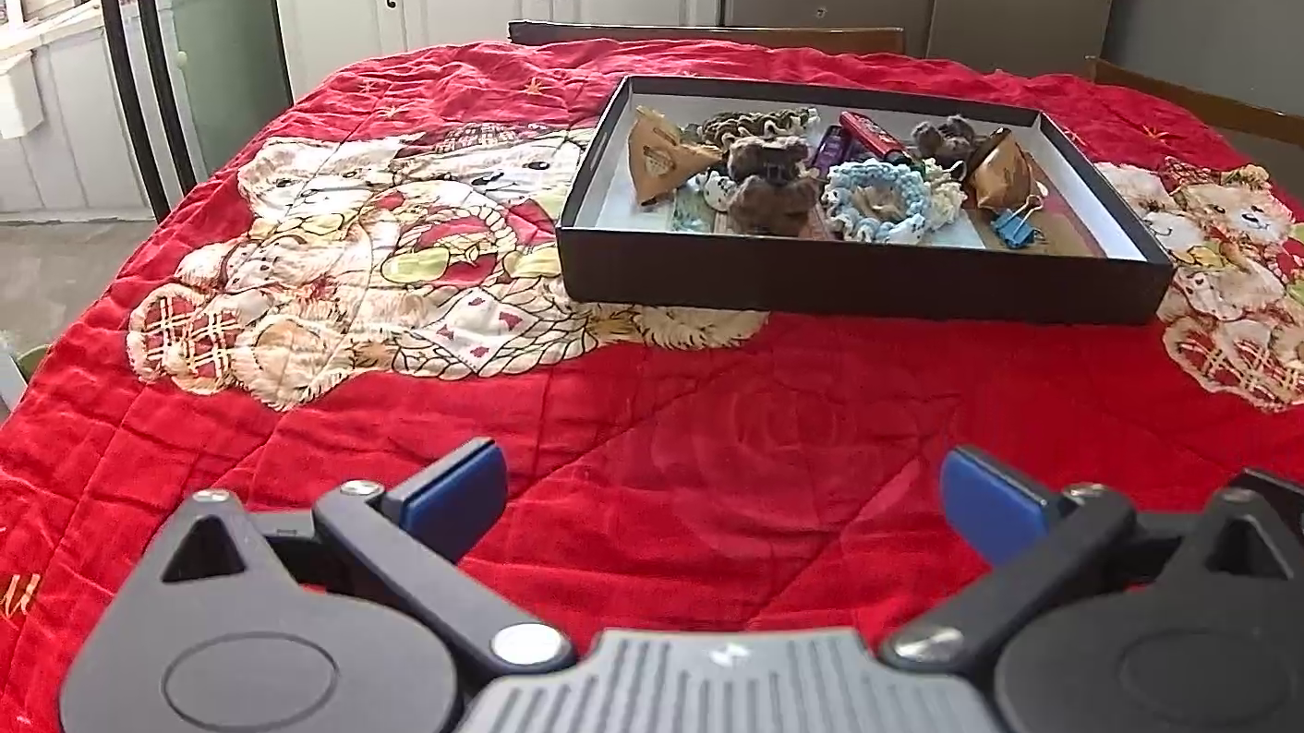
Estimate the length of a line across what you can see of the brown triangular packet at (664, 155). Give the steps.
Physical size ≈ 5.4 cm
Edge pixels: (635, 108), (682, 182)
Size in pixels = √((682 - 635)² + (182 - 108)²) = 88 px
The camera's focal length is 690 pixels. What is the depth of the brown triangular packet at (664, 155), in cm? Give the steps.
Depth = focal length × physical size / size in pixels = 690 × 5.4 / 88 = 42.3 cm
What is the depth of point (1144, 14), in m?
1.328
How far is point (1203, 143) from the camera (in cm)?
55.3
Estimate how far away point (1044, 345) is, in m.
0.315
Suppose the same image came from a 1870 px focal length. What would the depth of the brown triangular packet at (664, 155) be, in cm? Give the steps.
Depth = focal length × physical size / size in pixels = 1870 × 5.4 / 88 = 114.8 cm
